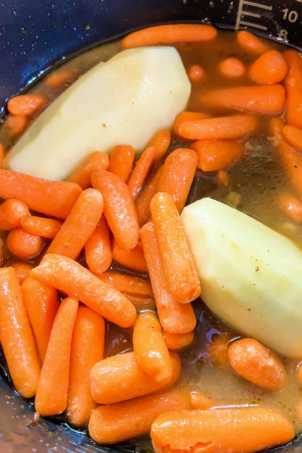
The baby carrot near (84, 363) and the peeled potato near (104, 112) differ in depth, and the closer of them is the baby carrot.
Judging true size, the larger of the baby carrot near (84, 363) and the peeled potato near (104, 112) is the peeled potato.
